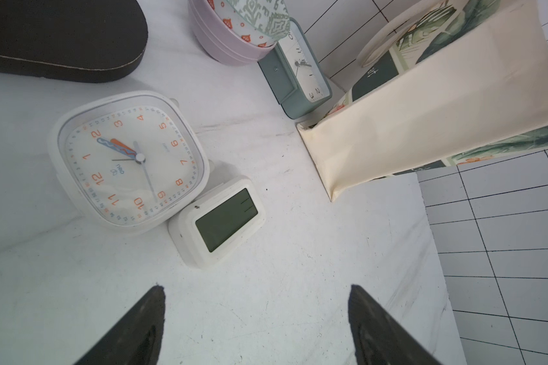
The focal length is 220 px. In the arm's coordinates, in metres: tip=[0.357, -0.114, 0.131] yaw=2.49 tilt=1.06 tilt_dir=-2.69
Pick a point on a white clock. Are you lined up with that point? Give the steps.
White clock: pixel (129, 160)
Going straight down, the gripper lands at: (162, 285)
Error right in the picture ≈ -0.048 m
Error up in the picture ≈ 0.079 m
Picture right, in the arm's axes = (cos(yaw), sin(yaw)) = (cos(2.49), sin(2.49)) = (-0.795, 0.606)
Picture up, in the arm's axes = (-sin(yaw), cos(yaw)) = (-0.606, -0.795)
Move = error right × picture right + error up × picture up = -0.048 × (-0.795, 0.606) + 0.079 × (-0.606, -0.795) = (-0.010, -0.092) m
Goal = tip + move = (0.357, -0.114) + (-0.010, -0.092) = (0.347, -0.206) m
Distance to move = √((-0.010)² + (-0.092)²) = 0.093 m
Lined up (within 0.02 m)? 0.093 ≥ 0.02, so no
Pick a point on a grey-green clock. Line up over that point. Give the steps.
Grey-green clock: pixel (291, 70)
Going straight down, the gripper lands at: (162, 285)
Error right in the picture ≈ 0.125 m
Error up in the picture ≈ 0.263 m
Picture right, in the arm's axes = (cos(yaw), sin(yaw)) = (cos(2.49), sin(2.49)) = (-0.795, 0.606)
Picture up, in the arm's axes = (-sin(yaw), cos(yaw)) = (-0.606, -0.795)
Move = error right × picture right + error up × picture up = 0.125 × (-0.795, 0.606) + 0.263 × (-0.606, -0.795) = (-0.259, -0.133) m
Goal = tip + move = (0.357, -0.114) + (-0.259, -0.133) = (0.098, -0.247) m
Distance to move = √((-0.259)² + (-0.133)²) = 0.291 m
Lined up to begin with (within 0.02 m)? 0.291 ≥ 0.02, so no
